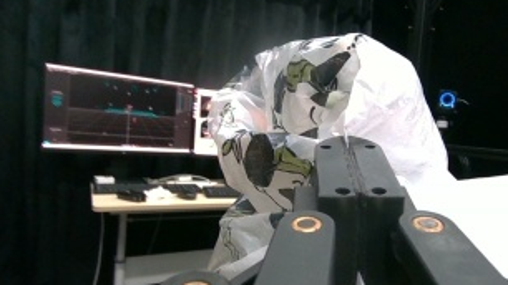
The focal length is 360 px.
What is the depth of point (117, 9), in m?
1.74
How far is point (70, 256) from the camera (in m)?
1.69
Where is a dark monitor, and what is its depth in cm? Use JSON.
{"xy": [113, 111], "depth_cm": 155.9}
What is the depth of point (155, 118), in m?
1.66
